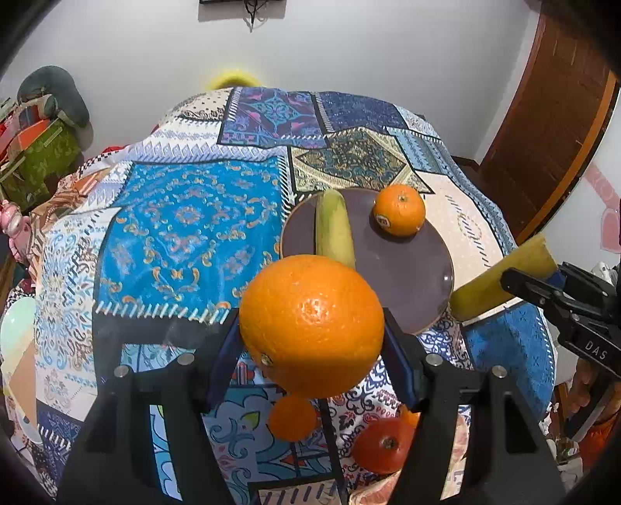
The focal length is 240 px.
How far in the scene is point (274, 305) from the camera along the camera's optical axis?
0.085m

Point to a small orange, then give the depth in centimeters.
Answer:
(399, 210), 24.6 centimeters

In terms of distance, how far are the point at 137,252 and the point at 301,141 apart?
13.20 inches

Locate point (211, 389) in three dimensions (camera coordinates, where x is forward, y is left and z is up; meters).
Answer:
(0.063, 0.032, -0.045)

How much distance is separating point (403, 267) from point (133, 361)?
29.2 cm

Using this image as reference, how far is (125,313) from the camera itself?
6.77 inches

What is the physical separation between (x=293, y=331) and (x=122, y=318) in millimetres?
200

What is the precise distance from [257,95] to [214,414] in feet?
1.866

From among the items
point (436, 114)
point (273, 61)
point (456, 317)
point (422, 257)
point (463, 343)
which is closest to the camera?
point (456, 317)

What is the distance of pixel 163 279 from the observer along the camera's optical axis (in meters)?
0.200

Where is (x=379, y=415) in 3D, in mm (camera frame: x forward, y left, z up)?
(159, -57, -137)

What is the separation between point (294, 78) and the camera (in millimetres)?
1018

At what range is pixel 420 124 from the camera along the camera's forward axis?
50.3 cm

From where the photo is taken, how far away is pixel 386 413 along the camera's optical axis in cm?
16.0

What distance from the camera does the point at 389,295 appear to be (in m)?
0.231

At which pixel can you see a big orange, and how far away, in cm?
(311, 325), 8.1 cm

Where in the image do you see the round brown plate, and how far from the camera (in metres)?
(411, 280), 0.243 metres

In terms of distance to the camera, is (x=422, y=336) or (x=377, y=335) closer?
(x=377, y=335)

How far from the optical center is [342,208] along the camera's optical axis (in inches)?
9.82

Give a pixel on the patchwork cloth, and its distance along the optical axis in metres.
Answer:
(186, 218), 0.245 metres

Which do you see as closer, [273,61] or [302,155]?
[302,155]
